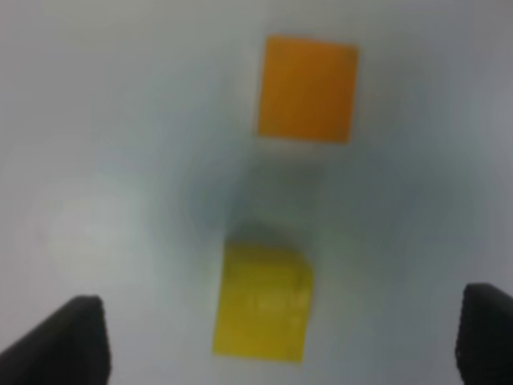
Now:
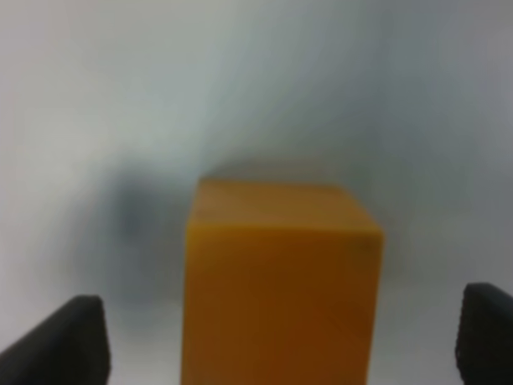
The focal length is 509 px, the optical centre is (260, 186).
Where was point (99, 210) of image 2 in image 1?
[197, 72]
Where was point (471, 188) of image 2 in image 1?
[403, 72]
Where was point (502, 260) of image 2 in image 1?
[422, 116]
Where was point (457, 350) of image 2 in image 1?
on the gripper
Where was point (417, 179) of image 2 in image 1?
[373, 65]
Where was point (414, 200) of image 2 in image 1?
[371, 78]
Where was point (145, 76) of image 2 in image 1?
[227, 0]
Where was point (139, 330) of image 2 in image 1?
[215, 144]
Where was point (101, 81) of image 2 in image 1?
[204, 2]
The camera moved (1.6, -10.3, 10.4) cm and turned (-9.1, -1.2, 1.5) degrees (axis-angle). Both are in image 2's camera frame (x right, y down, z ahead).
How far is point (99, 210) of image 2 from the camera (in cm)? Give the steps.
Same point in image 1: (197, 72)
Lens distortion: small
Corrected for the turn = (197, 72) rotated by (9.1, 1.2, -1.5) degrees = (201, -15)
Disparity in y = -15 − 210 = -225 px
Pixels from centre = -15 − 186 = -201 px
Depth = (focal length × move down − pixels from centre × move ahead) / disparity = (509 × (-10.3) − (-201) × 10.4) / (-225) = (-5242.7 − (-2090.4)) / (-225) = -3152.3 / (-225) = 14.0 cm
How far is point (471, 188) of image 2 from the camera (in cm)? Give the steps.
Same point in image 1: (403, 72)
Lens distortion: small
Corrected for the turn = (403, 72) rotated by (9.1, 1.2, -1.5) degrees = (418, -22)
Disparity in y = -22 − 188 = -210 px
Pixels from centre = -22 − 186 = -208 px
Depth = (focal length × move down − pixels from centre × move ahead) / disparity = (509 × (-10.3) − (-208) × 10.4) / (-210) = (-5242.7 − (-2163.2)) / (-210) = -3079.5 / (-210) = 14.7 cm
